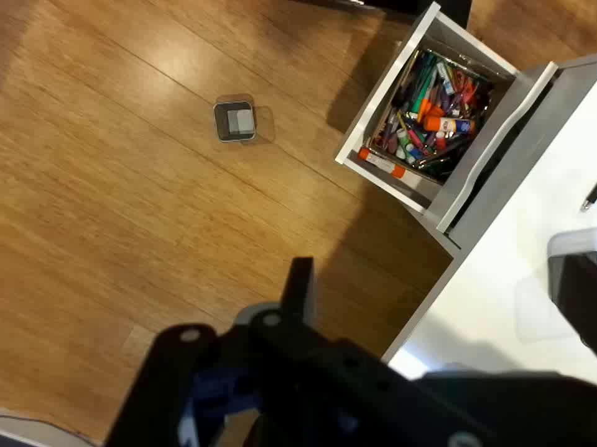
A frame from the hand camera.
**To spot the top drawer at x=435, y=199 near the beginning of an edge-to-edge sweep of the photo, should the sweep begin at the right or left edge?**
right

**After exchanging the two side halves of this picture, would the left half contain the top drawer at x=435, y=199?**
yes

